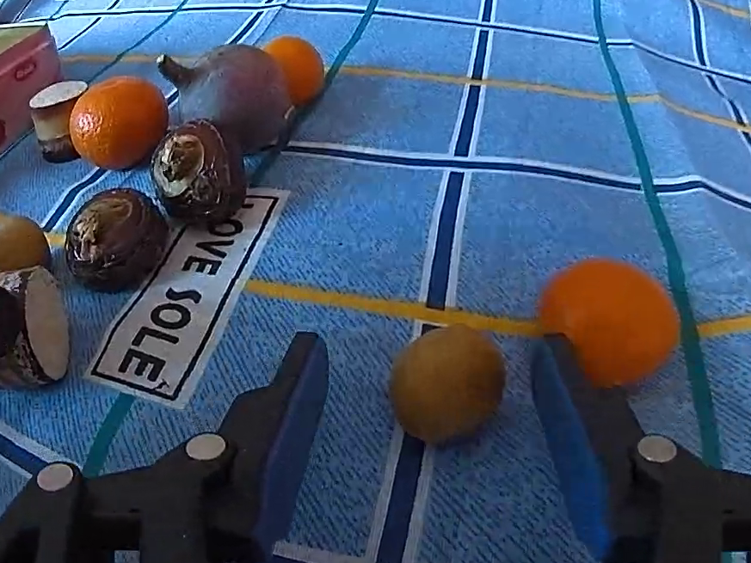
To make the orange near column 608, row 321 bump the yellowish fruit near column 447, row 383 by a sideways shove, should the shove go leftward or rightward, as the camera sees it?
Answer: leftward
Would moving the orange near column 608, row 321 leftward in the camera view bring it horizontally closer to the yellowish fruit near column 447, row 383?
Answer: yes
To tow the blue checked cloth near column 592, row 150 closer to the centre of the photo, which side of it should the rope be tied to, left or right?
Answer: left
